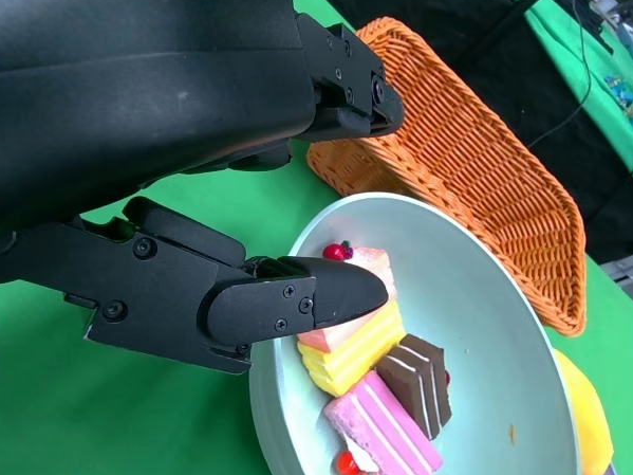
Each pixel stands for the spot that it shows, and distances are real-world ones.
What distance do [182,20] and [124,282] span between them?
55mm

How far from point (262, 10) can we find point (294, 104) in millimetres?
20

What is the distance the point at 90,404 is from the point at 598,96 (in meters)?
0.922

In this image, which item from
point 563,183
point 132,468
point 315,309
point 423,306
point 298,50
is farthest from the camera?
point 563,183

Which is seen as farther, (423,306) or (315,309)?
(423,306)

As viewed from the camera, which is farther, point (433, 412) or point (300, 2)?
point (300, 2)

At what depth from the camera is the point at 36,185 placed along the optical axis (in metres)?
0.063

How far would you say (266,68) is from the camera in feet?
0.288

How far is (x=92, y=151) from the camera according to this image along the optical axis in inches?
2.57

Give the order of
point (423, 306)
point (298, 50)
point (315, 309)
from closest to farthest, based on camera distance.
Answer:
point (298, 50)
point (315, 309)
point (423, 306)

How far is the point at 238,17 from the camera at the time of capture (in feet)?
0.274

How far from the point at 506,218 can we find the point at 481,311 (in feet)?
0.665

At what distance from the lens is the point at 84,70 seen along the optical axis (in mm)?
63

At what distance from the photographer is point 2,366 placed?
188 millimetres

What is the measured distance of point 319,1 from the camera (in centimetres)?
51.3

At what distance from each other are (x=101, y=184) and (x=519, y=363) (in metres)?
0.276

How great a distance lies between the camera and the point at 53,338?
0.203 metres

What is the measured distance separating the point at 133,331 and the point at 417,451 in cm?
19.2

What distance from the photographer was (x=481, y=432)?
26.4 cm

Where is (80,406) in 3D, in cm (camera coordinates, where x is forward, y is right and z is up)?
(19.5, -11.1, -8.0)

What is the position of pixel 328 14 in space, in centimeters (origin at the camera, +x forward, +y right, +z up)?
(50.7, 1.4, 27.3)

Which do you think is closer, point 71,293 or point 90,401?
point 71,293

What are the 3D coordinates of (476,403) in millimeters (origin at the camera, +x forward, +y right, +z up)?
(275, 107, -112)
